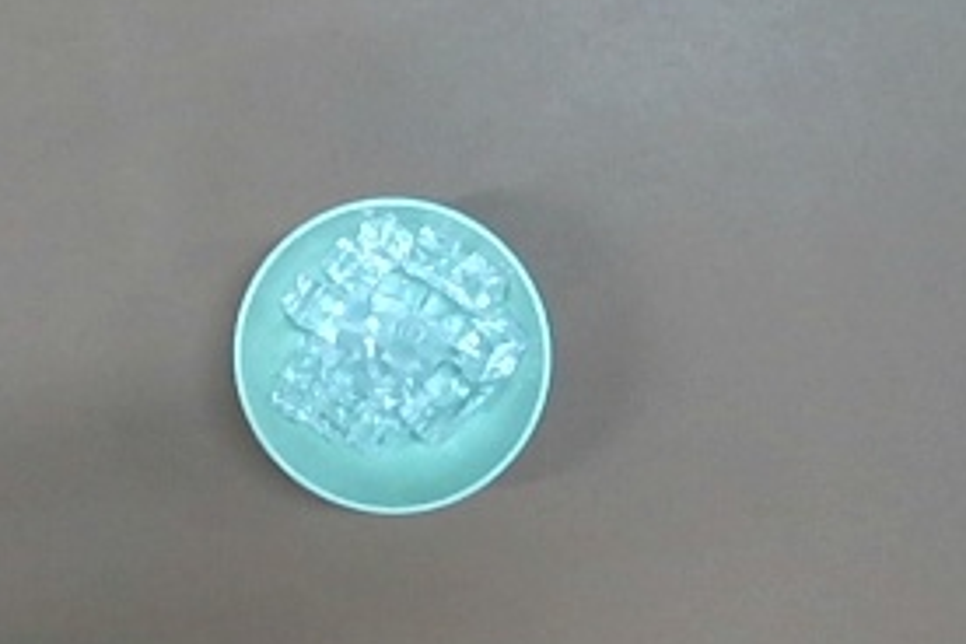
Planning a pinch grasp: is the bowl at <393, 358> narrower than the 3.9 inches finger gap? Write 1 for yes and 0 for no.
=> 0
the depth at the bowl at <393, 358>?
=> 592 millimeters
